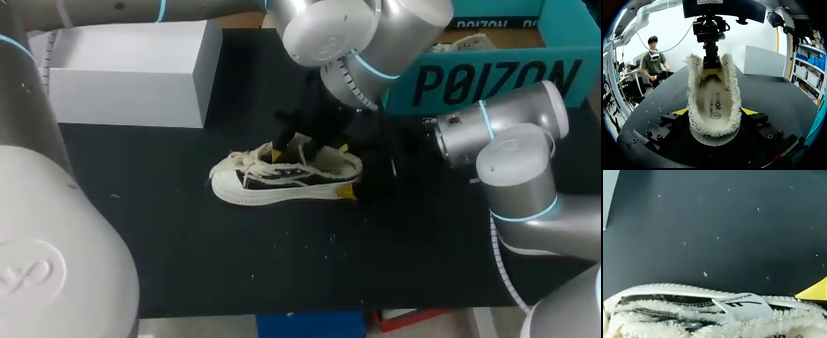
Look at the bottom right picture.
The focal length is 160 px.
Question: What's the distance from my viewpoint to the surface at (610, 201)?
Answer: ~22.6cm

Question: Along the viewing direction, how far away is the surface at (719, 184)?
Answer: ~18.5cm

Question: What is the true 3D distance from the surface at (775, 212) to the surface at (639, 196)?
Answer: ~18.5cm

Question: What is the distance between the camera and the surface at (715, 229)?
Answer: ~17.4cm

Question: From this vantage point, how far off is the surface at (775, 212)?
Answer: ~16.3cm

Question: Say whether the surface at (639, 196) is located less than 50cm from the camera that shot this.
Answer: yes

